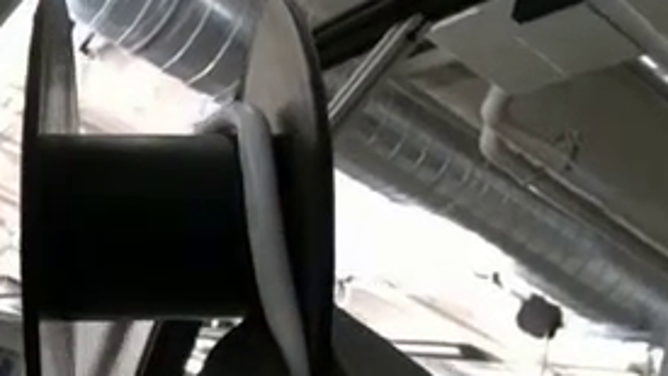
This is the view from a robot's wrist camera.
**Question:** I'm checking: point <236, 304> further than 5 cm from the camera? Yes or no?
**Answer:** Yes

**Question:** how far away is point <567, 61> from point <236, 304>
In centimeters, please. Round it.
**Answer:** 199 cm

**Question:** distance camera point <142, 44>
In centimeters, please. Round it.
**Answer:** 259 cm

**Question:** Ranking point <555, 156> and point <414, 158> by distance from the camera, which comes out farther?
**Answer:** Point <414, 158>

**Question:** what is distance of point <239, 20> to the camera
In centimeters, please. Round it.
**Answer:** 261 cm

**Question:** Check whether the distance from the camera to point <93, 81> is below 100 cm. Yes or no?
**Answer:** No

